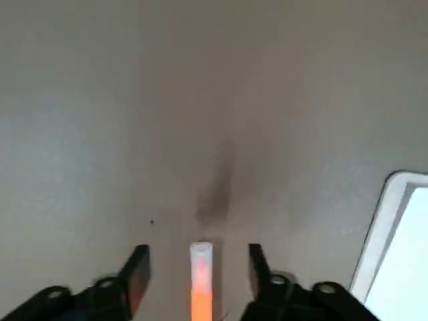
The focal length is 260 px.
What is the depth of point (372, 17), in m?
0.14
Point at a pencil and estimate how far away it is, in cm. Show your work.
Position in the image: (198, 283)
Edges: (191, 281), (212, 281)
Size in the image = 212 − 191 = 21 px
Actual size ≈ 1.5 cm
Distance = focal length × actual size / size in the image = 260 × 1.5 / 21 = 18.6 cm
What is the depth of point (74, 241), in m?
0.20
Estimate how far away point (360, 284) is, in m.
0.19
